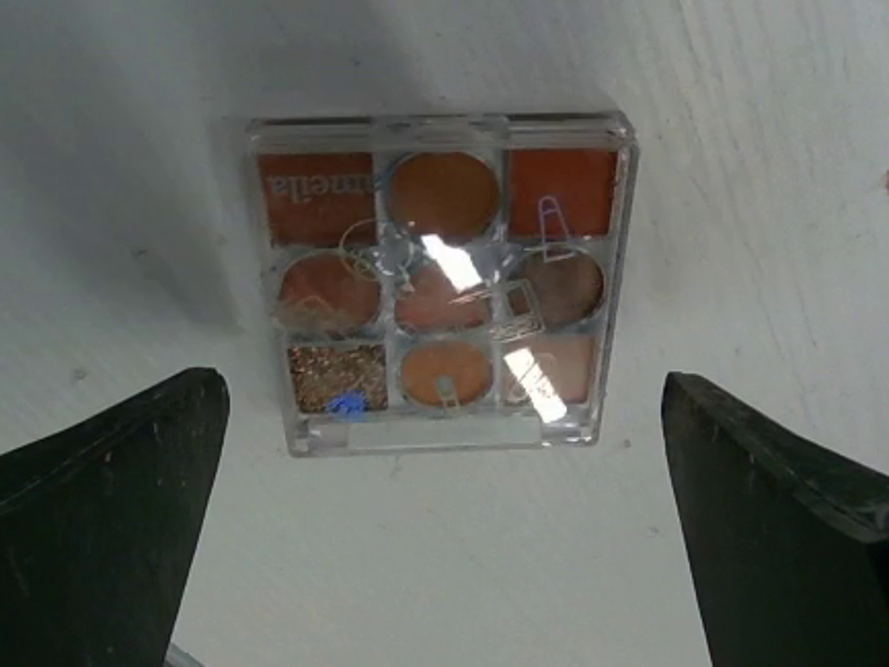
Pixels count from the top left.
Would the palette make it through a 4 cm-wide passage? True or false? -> False
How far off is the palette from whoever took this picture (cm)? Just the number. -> 14.7
